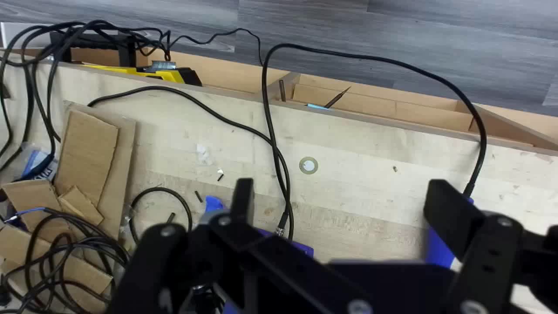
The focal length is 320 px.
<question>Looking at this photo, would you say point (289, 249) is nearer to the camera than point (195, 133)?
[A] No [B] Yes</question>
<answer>[B] Yes</answer>
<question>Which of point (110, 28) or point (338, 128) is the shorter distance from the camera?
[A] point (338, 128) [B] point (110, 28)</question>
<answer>[A] point (338, 128)</answer>
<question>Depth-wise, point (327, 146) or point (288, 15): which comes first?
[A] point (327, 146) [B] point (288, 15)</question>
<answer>[A] point (327, 146)</answer>
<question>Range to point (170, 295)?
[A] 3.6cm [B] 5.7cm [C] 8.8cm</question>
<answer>[C] 8.8cm</answer>
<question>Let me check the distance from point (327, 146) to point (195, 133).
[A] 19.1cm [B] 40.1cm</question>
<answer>[A] 19.1cm</answer>
